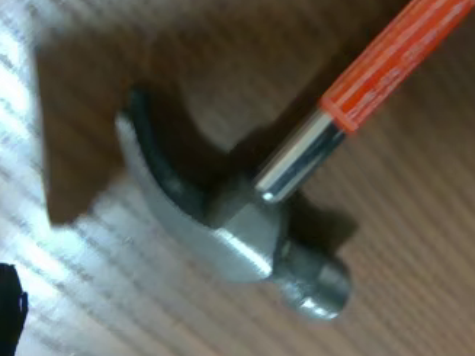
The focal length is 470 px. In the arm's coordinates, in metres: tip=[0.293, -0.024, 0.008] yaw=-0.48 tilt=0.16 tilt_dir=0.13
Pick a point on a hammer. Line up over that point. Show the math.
Hammer: at (225, 220)
Where the gripper would land: (245, 272)
Offset right in the image ≈ -0.005 m
Offset up in the image ≈ 0.013 m
Image right, in the arm's axes = (cos(yaw), sin(yaw)) = (cos(-0.48), sin(-0.48)) = (0.887, -0.462)
Image up, in the arm's axes = (-sin(yaw), cos(yaw)) = (0.462, 0.887)
Move = offset right × image right + offset up × image up = -0.005 × (0.887, -0.462) + 0.013 × (0.462, 0.887) = (0.002, 0.014) m
New position = tip + move = (0.293, -0.024) + (0.002, 0.014) = (0.295, -0.010) m
Distance to move = √(0.002² + 0.014²) = 0.014 m
Lined up before the move (within 0.02 m)? 0.014 < 0.02, so yes
